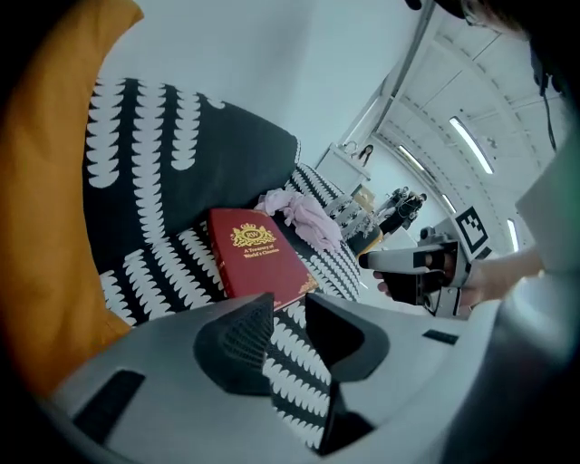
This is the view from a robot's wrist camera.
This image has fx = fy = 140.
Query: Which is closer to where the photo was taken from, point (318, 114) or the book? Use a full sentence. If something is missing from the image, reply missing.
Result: In the depth comparison of point (318, 114) and the book, the closer one is the book.
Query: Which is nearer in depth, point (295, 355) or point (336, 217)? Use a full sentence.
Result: For point (295, 355) versus point (336, 217), closer to the camera is point (295, 355).
